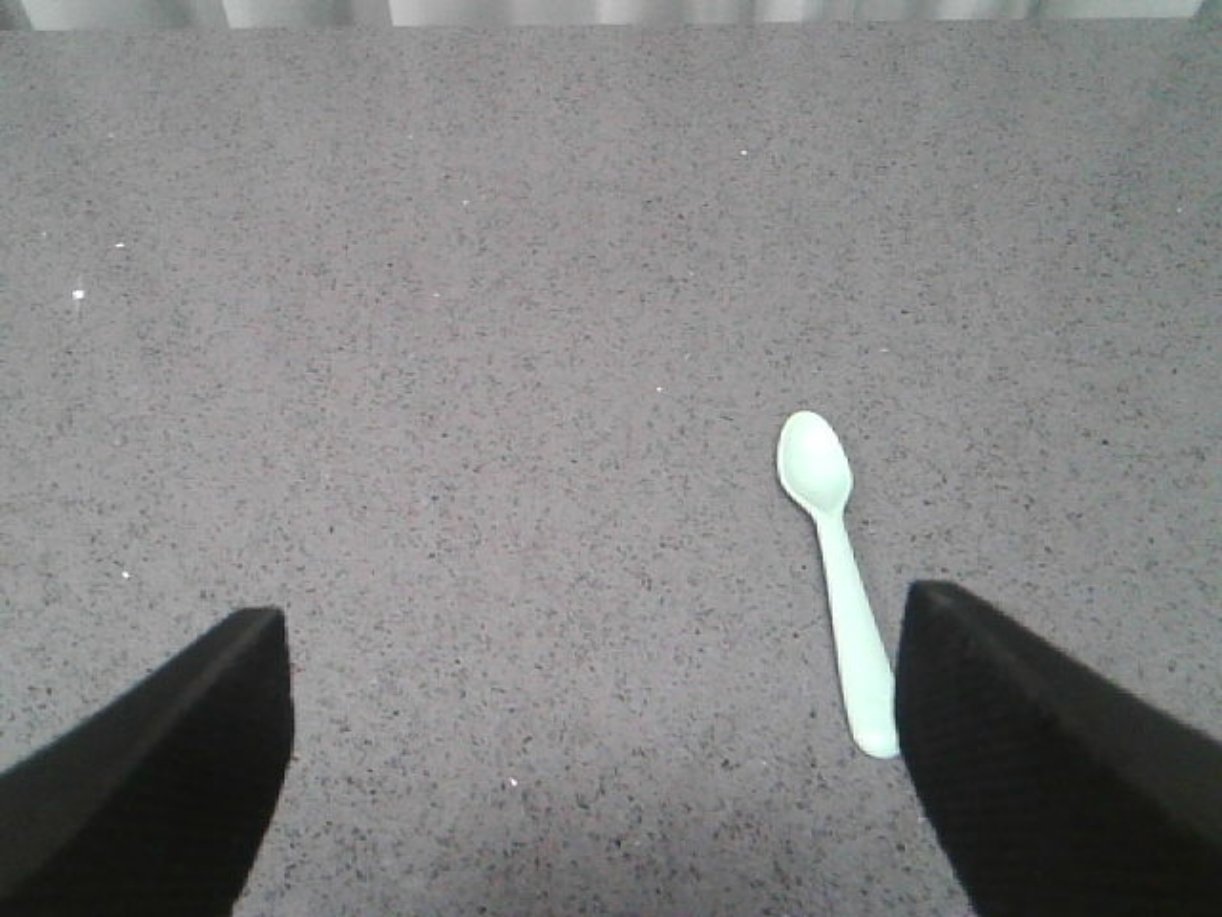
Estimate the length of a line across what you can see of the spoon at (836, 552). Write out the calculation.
Physical size ≈ 15.5 cm
Edges: (798, 414), (894, 756)
Apparent size = √((894 − 798)² + (756 − 414)²) = 355 px
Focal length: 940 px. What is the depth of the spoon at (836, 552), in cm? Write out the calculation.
Depth = focal length × physical size ÷ apparent size = 940 × 15.5 ÷ 355 = 41.0 cm
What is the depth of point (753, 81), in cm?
62.4
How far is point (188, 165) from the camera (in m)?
0.574
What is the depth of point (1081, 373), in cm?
47.7
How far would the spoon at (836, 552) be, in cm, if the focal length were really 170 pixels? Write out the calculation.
Depth = focal length × physical size ÷ apparent size = 170 × 15.5 ÷ 355 = 7.4 cm
